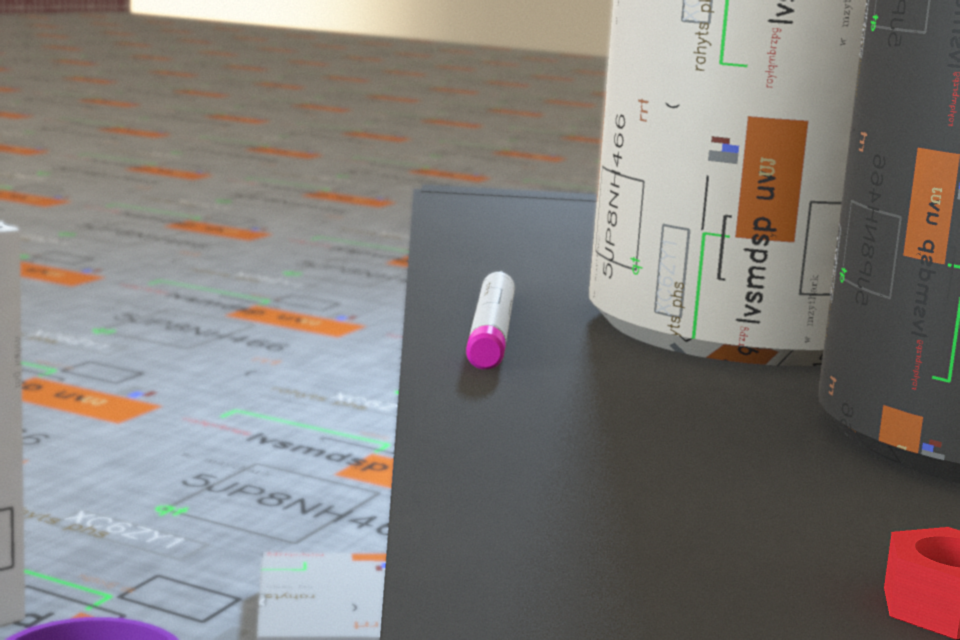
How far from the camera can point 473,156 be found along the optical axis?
2483 mm

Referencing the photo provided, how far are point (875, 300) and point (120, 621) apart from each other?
0.324 metres

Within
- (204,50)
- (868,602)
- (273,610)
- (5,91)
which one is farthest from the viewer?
(204,50)

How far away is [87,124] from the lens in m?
2.573

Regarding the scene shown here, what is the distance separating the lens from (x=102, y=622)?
1.730 ft

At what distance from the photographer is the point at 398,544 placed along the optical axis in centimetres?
25.4

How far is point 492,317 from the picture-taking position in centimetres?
37.4

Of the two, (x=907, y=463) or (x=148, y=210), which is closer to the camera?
(x=907, y=463)

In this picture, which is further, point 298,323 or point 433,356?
point 298,323

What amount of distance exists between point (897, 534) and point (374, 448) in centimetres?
80.4

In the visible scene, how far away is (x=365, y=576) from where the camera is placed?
0.772 meters

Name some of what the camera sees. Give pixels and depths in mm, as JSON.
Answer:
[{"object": "pen", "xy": [491, 322], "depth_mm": 369}]

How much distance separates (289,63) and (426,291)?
3.673 m

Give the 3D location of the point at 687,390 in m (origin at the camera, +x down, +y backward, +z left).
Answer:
(0.017, -0.355, -0.049)

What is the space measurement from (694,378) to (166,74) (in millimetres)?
3298

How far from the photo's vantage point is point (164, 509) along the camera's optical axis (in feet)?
2.964

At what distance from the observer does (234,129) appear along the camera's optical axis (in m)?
2.628

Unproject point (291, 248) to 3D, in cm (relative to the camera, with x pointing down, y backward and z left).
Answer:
(-8.0, -167.1, 21.1)
